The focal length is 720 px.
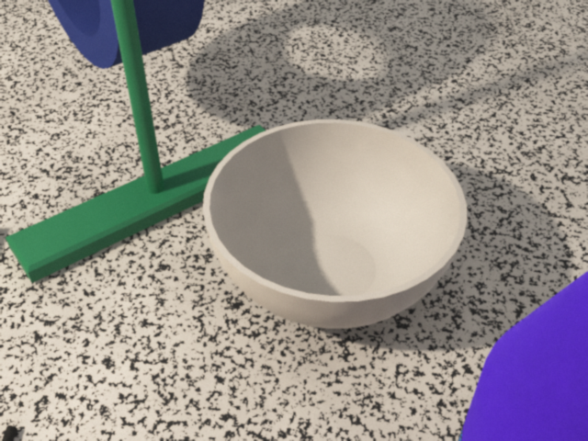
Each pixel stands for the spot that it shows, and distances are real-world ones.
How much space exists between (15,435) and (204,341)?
90mm

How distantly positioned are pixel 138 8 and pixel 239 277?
137mm

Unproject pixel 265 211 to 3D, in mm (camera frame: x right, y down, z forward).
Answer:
(-15, -5, 376)

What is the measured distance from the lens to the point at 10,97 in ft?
1.555

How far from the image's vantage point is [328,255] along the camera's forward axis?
37.0cm

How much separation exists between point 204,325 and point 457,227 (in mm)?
128

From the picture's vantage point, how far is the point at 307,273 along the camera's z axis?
362mm

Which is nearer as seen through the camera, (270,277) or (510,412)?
(510,412)

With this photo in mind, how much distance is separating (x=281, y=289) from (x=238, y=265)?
0.023m

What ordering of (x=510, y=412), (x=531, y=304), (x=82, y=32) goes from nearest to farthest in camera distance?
(x=510, y=412) < (x=531, y=304) < (x=82, y=32)

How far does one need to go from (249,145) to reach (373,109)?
134 mm

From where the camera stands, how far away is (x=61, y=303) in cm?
35.2

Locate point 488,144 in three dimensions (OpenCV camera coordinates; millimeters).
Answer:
(120, -47, 441)

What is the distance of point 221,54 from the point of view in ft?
1.680

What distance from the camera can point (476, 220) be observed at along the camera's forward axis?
395 millimetres

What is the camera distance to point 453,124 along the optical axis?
455 mm

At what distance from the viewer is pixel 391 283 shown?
0.355m

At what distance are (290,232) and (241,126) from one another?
0.341 feet

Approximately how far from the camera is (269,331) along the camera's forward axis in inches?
13.43

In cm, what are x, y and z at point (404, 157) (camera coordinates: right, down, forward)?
(5.7, -3.2, 36.7)

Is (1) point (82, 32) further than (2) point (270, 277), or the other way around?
(1) point (82, 32)

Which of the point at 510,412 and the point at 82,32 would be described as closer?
the point at 510,412

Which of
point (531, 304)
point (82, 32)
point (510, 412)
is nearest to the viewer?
point (510, 412)
